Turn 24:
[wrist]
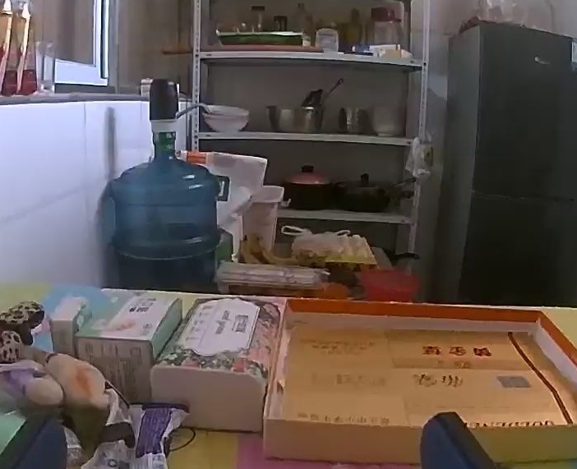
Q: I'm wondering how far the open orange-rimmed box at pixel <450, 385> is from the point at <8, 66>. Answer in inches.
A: About 29.3 inches
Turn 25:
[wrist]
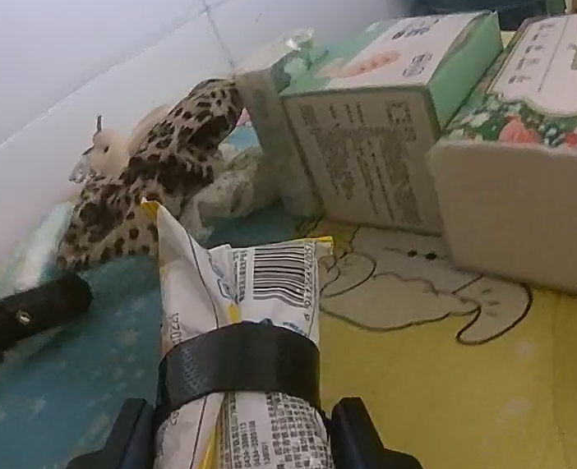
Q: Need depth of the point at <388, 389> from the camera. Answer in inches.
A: About 5.9 inches
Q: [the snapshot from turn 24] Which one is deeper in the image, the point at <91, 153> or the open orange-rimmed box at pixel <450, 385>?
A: The point at <91, 153>
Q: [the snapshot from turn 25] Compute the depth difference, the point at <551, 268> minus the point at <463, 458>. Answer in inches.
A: About 1.1 inches
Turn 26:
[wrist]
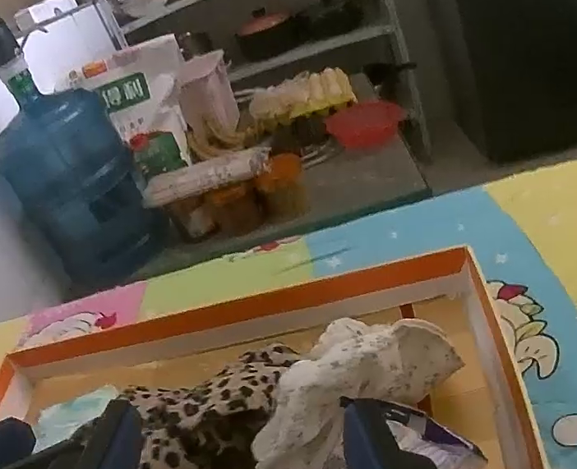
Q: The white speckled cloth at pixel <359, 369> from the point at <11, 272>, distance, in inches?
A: About 36.9 inches
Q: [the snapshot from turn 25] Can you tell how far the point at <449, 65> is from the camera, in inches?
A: About 6.6 inches
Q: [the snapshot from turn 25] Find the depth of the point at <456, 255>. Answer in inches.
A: About 6.9 inches
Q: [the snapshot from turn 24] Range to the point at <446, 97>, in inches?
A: About 93.7 inches
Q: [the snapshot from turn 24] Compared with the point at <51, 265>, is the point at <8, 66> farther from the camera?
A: No
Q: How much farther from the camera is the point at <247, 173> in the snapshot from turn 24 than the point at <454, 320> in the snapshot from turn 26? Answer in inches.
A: 52.6 inches
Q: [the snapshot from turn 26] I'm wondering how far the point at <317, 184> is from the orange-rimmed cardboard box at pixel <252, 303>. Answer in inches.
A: About 31.3 inches
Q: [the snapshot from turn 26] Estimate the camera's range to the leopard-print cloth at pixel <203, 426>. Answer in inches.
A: About 6.9 inches
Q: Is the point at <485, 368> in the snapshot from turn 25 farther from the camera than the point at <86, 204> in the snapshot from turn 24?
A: No
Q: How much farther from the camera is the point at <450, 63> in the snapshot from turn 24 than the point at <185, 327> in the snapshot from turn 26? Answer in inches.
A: 79.5 inches
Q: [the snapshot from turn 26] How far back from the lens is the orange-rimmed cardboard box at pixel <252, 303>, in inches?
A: About 10.5 inches
